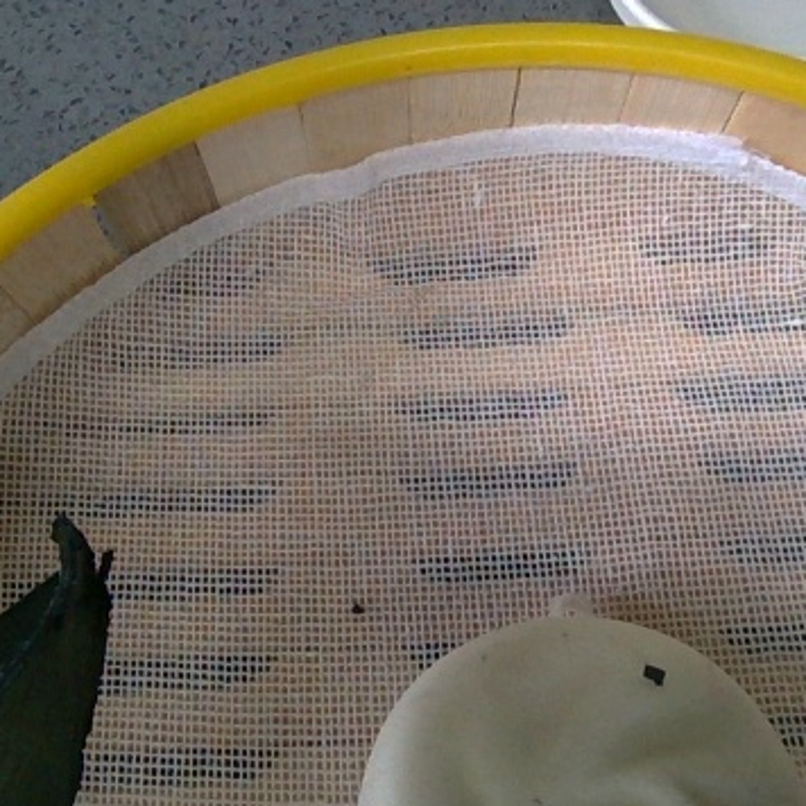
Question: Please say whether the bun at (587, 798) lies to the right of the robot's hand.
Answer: yes

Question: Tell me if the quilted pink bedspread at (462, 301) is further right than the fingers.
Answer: I can't spot any quilted pink bedspread.

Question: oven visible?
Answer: no

